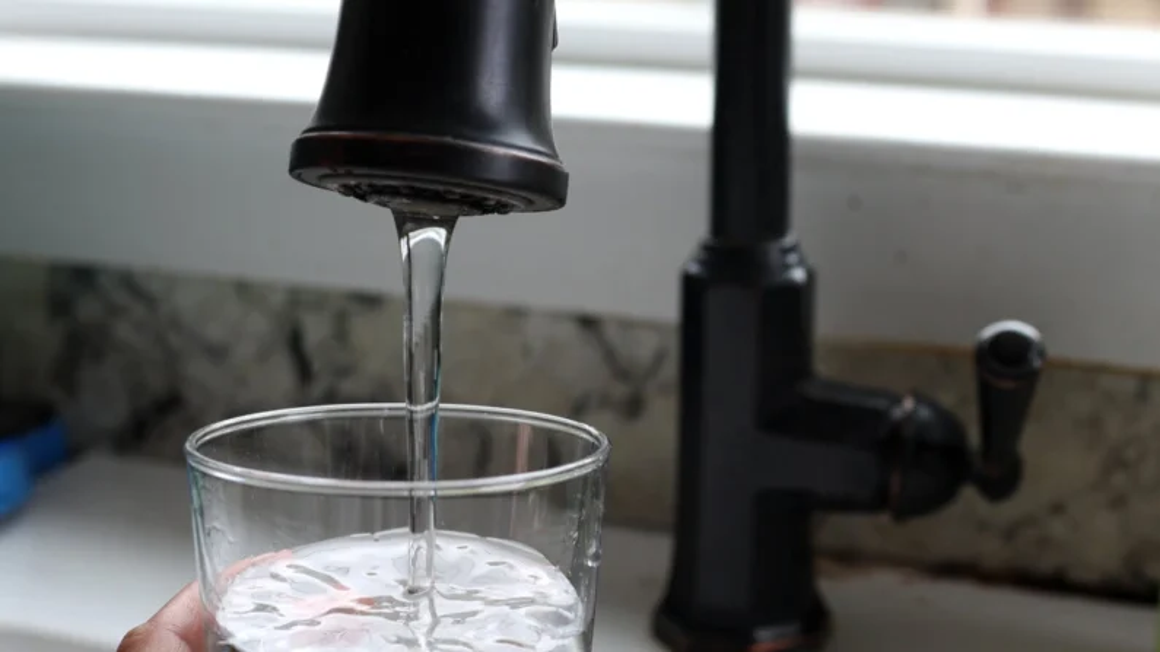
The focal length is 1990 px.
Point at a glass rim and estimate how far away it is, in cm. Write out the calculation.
Location: (393, 484)
Opposite edges: (186, 452), (609, 452)
Apparent size = 609 - 186 = 423 px
Actual size: about 9.4 cm
Depth = focal length * actual size / apparent size = 1990 * 9.4 / 423 = 44.2 cm
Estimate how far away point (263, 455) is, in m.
0.486
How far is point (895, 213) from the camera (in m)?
0.629
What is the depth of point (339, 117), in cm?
39.8
